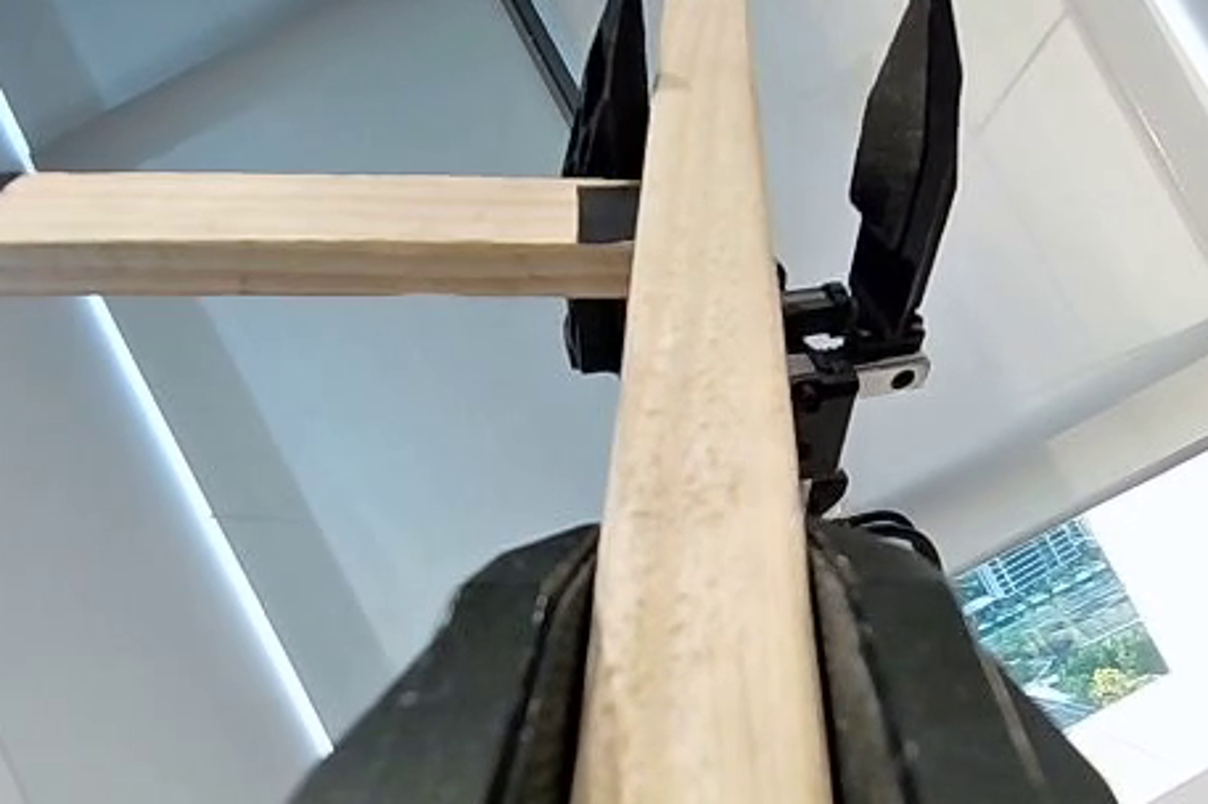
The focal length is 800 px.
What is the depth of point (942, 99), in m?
0.188
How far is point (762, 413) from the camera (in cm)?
9.3
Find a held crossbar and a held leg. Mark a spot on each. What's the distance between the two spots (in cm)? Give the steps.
Held crossbar: at (255, 239), depth ≈ 14.3 cm
Held leg: at (696, 474), depth ≈ 8.7 cm
Offset in the image plane ≈ 8.9 cm
Depth offset = 14.3 − 8.7 = 5.6 cm
Total distance = √(offset in the image plane² + depth offset²) = √(8.9² + 5.6²) = 10.5 cm
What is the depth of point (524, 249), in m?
0.147
